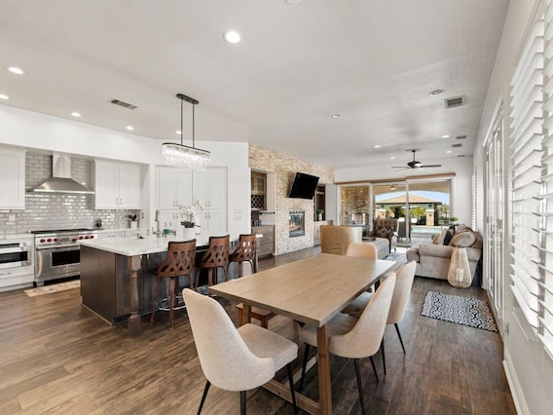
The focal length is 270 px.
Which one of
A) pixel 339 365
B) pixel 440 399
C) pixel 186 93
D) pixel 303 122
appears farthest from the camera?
pixel 303 122

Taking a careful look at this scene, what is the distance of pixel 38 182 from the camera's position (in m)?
4.93

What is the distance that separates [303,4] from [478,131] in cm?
479

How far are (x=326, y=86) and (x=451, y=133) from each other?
11.8 ft

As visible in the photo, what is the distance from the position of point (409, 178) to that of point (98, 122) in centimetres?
849

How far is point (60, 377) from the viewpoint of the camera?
2.13 metres

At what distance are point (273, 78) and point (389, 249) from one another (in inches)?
243

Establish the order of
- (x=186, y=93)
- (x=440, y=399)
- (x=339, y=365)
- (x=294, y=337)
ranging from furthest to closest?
1. (x=186, y=93)
2. (x=294, y=337)
3. (x=339, y=365)
4. (x=440, y=399)

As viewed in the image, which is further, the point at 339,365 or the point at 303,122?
the point at 303,122

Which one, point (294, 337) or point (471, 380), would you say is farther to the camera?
point (294, 337)

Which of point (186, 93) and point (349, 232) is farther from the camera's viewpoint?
point (349, 232)

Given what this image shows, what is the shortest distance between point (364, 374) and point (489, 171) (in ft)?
10.5

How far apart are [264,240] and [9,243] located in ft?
15.7

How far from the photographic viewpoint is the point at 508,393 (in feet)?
6.33

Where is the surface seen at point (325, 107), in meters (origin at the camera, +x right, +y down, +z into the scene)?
(0.73, -1.48, 4.01)

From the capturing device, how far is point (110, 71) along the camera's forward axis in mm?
2958

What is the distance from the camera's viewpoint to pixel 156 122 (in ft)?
15.3

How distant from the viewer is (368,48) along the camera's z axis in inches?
99.6

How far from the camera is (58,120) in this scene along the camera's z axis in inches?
175

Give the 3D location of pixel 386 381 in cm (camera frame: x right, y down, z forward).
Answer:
(84, 133, 206)

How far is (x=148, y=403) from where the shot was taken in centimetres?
184

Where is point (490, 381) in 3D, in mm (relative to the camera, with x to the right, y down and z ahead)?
(1641, 1334, 2066)

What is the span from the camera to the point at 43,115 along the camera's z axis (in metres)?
4.28
